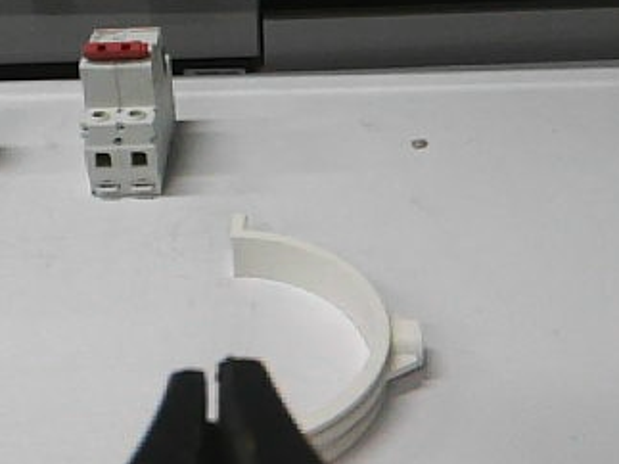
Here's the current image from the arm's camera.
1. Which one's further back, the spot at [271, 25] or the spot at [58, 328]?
the spot at [271, 25]
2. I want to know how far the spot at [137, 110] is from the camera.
44.1 centimetres
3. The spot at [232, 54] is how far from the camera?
57.2 centimetres
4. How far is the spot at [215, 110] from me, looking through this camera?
53.1 centimetres
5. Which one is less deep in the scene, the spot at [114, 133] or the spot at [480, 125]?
the spot at [114, 133]
